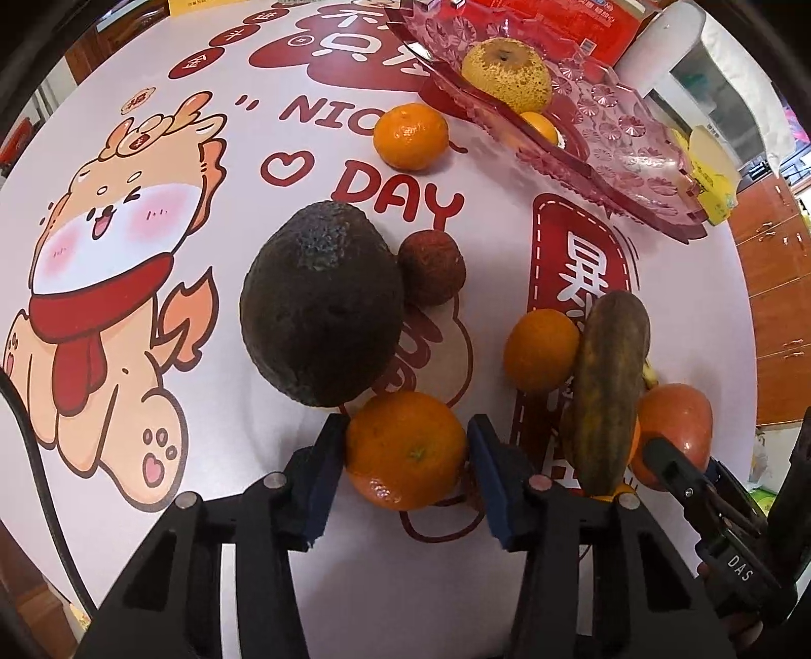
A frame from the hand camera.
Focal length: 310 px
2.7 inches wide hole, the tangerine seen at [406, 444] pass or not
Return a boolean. true
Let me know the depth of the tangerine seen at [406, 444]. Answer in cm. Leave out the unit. 9.9
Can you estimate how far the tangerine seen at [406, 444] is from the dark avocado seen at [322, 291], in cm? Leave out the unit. 5.5
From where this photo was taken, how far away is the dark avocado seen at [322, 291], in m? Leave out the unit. 0.085
